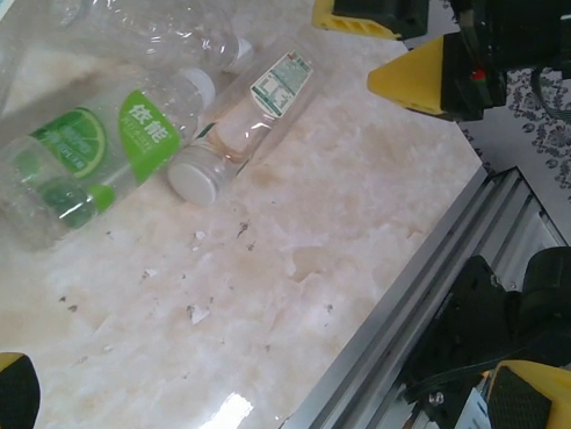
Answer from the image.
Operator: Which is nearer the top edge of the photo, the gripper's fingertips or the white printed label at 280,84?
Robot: The white printed label at 280,84.
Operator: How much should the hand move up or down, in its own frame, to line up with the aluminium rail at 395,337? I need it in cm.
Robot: 21.0 down
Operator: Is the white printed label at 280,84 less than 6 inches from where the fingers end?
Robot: No.
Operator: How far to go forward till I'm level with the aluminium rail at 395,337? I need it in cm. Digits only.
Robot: 25.2
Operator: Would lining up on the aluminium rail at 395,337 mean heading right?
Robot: Yes.
